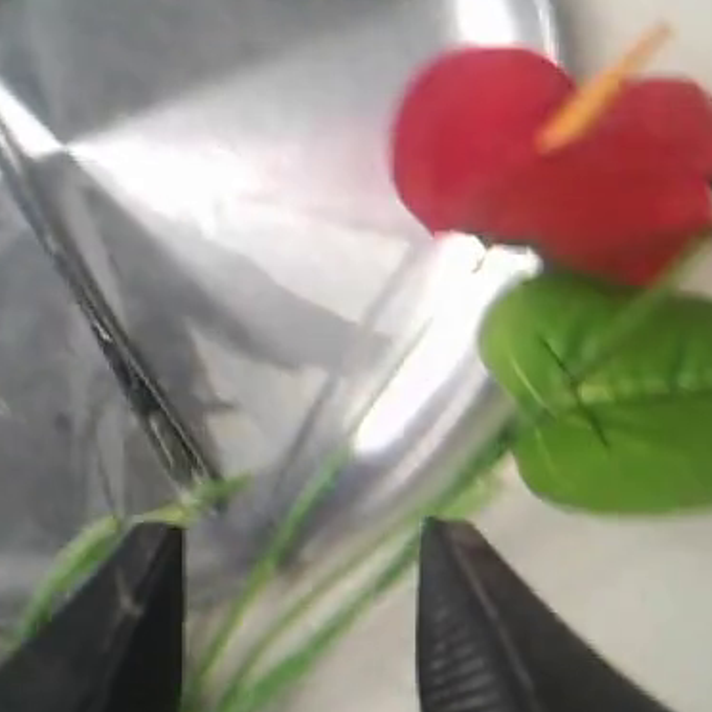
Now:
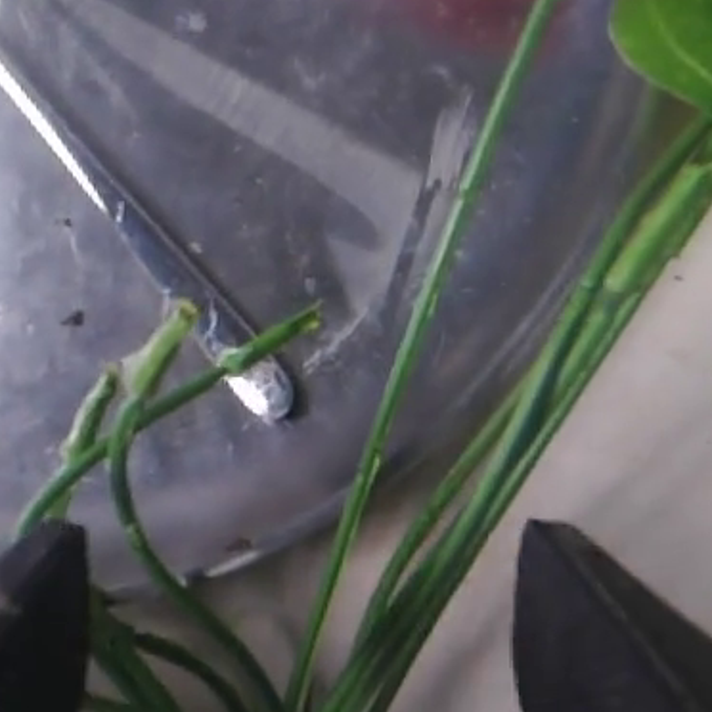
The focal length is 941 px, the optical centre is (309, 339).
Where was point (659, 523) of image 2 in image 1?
hidden
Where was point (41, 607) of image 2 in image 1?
on the gripper
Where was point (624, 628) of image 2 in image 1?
on the gripper
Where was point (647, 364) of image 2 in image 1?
hidden
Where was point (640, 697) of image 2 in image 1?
on the gripper
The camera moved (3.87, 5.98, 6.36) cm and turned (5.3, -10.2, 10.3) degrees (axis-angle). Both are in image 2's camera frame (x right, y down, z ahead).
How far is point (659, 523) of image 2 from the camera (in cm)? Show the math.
Same point in image 1: hidden, so can't triangulate
Estimated depth ≈ 18.6 cm
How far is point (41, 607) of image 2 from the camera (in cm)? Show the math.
Same point in image 1: it moves with the camera, so can't triangulate
Estimated depth ≈ 9.9 cm
